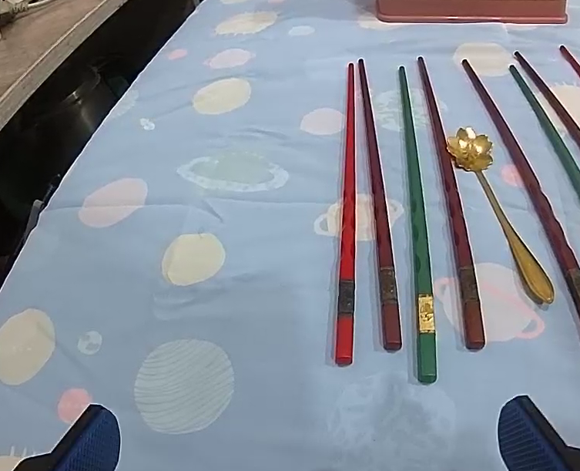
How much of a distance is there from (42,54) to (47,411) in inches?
11.15

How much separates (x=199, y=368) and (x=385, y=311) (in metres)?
0.09

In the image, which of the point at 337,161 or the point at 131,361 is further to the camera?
the point at 337,161

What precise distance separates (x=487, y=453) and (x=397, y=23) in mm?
362

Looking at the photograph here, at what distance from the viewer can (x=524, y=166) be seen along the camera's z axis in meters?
0.24

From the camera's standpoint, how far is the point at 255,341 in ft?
0.67

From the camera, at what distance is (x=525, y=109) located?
280 millimetres

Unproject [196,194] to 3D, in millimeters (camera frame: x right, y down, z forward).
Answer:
(-55, -24, 277)

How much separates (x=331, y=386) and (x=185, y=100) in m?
0.26

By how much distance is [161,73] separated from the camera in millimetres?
396

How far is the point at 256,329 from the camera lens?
0.687 ft

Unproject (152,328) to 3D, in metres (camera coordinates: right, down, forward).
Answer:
(-0.067, 0.044, 0.220)

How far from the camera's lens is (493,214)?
0.750 ft

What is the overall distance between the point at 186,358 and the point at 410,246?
118 millimetres

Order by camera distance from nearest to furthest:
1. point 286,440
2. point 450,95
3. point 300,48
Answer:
point 286,440 < point 450,95 < point 300,48

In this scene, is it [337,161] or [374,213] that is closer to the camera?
[374,213]

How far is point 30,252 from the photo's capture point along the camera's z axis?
27.3 cm

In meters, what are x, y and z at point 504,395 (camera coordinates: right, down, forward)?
(0.085, 0.063, 0.167)

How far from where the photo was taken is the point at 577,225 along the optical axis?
213mm

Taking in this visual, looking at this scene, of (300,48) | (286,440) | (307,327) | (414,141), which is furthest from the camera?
(300,48)

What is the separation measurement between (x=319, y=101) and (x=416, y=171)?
0.10 metres

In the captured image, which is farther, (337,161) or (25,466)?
(337,161)

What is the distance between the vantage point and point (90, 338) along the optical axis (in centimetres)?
22.1
